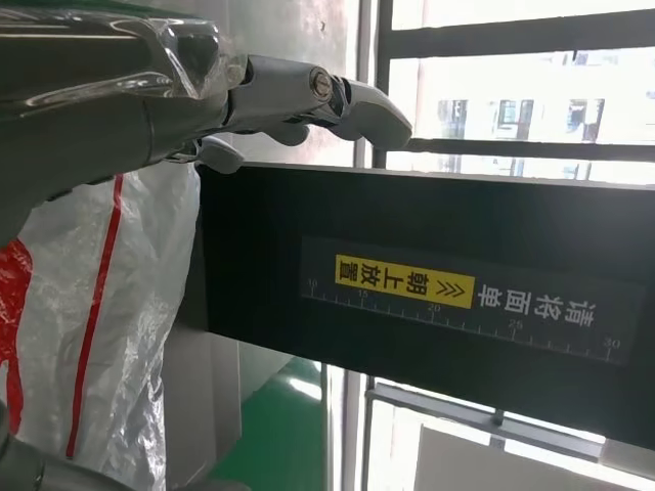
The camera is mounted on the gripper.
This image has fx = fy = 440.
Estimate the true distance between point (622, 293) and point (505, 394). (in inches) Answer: 3.7 inches.
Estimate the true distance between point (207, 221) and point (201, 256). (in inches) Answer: 1.2 inches.
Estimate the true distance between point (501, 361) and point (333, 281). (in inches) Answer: 4.9 inches.
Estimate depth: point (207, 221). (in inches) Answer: 14.4 inches.
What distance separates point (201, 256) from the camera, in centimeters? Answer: 37.3 centimeters.
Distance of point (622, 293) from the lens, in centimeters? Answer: 25.7 centimeters.
